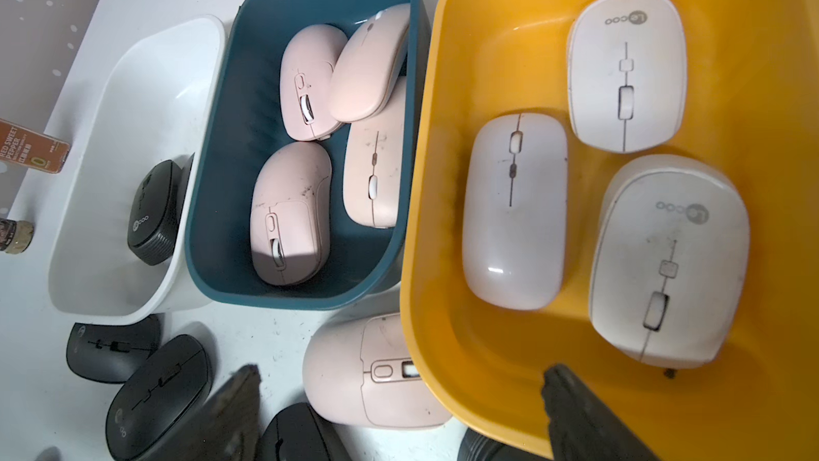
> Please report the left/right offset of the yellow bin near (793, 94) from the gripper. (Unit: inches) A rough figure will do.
6 inches right
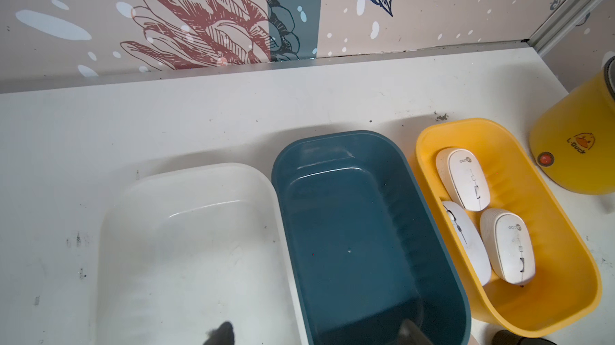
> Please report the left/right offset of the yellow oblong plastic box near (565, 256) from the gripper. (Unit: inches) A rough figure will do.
12 inches right
